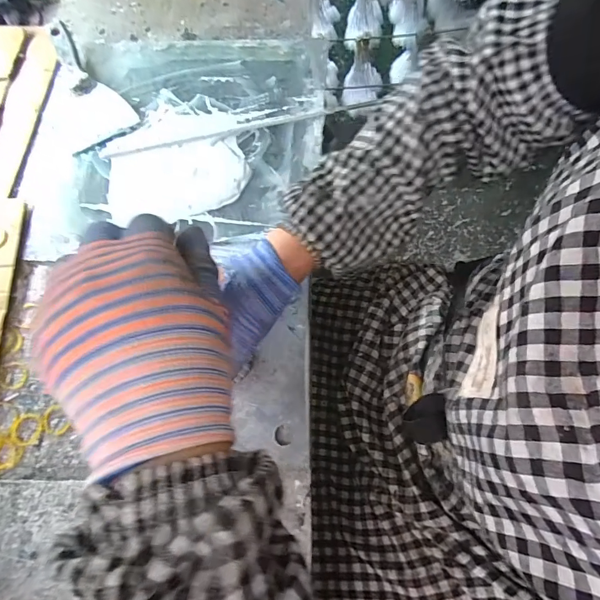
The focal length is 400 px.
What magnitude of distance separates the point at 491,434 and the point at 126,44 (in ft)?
2.142

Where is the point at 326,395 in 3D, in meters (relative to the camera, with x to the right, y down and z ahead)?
(0.036, 0.128, 0.532)

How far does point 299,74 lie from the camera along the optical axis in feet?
1.717

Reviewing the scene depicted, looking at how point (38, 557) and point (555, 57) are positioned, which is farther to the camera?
point (38, 557)

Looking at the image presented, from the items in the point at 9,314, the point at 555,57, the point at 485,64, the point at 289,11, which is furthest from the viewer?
the point at 289,11

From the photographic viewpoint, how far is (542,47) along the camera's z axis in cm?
26.4

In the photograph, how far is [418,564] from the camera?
39.9 cm

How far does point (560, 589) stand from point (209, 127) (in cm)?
52.6

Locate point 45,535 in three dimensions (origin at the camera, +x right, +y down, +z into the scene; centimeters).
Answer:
(-22.2, 20.6, 34.5)

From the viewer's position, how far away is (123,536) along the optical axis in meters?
0.141

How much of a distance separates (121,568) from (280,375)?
262 mm

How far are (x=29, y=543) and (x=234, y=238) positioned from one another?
338 mm

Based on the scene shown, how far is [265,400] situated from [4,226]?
361 mm

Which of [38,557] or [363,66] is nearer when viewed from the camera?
[38,557]

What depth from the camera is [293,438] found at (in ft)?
1.225

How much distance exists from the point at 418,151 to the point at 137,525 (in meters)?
0.306

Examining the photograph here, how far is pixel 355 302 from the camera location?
51.7 cm

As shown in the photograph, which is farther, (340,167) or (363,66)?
(363,66)

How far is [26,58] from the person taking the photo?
550mm

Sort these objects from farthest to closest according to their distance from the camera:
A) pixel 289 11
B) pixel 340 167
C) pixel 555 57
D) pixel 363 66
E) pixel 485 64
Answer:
pixel 363 66
pixel 289 11
pixel 340 167
pixel 485 64
pixel 555 57

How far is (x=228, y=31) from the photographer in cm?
55.8

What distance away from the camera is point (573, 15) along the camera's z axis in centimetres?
24.3

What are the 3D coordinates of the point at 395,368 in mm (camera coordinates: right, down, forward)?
(105, 76, 437)
